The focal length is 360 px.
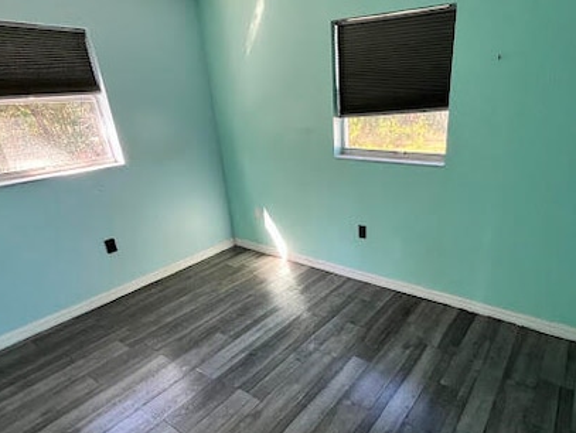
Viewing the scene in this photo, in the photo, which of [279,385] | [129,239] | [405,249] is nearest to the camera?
[279,385]

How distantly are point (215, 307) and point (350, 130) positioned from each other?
169cm

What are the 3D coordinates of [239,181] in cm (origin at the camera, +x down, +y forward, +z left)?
(-31, 359, 42)

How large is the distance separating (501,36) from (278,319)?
2184 mm

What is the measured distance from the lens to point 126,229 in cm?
310

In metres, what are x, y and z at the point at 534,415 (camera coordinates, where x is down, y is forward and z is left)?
(0.96, 1.47, -1.19)

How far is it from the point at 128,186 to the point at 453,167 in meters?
2.44

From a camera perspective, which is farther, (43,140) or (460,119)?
(43,140)

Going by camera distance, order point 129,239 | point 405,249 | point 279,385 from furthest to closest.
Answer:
point 129,239
point 405,249
point 279,385

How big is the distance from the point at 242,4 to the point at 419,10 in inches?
55.8

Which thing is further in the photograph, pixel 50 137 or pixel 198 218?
pixel 198 218

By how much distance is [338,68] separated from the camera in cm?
259

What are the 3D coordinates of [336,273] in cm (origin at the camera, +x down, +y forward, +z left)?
(52, 309, -45)

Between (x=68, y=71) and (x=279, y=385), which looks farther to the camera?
(x=68, y=71)

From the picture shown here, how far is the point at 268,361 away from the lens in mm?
2105

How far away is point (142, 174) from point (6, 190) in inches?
33.0

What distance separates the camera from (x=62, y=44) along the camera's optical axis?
8.93 feet

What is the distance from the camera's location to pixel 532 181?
1.89 m

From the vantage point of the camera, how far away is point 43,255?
8.91 ft

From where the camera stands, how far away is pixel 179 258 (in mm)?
3474

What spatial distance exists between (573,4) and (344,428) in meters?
2.29

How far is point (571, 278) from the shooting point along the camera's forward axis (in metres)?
1.86

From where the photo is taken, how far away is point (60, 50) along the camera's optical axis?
271cm
